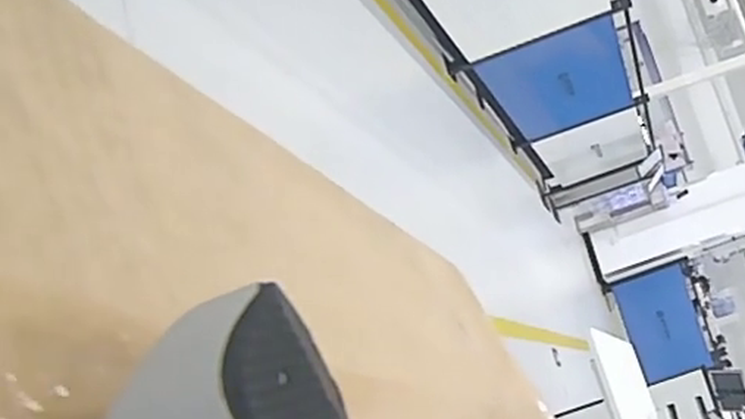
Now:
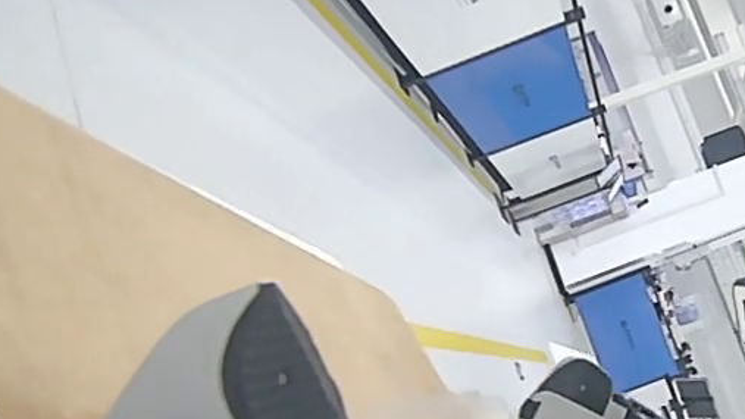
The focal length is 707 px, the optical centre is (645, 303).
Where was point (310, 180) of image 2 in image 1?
[359, 162]
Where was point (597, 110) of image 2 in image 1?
[640, 100]
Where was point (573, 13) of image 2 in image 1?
[620, 2]
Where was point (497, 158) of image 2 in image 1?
[540, 145]
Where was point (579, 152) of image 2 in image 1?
[621, 141]
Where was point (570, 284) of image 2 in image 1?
[608, 273]
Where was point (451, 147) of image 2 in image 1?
[496, 133]
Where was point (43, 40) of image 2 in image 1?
[111, 19]
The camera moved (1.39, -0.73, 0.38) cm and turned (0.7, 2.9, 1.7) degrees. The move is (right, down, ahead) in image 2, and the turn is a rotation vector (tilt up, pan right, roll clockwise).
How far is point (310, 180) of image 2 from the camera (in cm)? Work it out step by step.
In image 1: (359, 162)
Lens distortion: small
Corrected for the turn = (359, 162) rotated by (-0.7, -2.9, -1.7) degrees = (313, 177)
Parallax in x = 313 - 310 = 3 px, too small to triangulate
Depth by eye ≈ 230.5 cm
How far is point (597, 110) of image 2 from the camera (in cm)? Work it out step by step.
In image 1: (640, 100)
Lens distortion: small
Corrected for the turn = (640, 100) rotated by (-0.7, -2.9, -1.7) degrees = (598, 110)
Parallax in x = 598 - 597 = 1 px, too small to triangulate
Depth by eye ≈ 519.9 cm
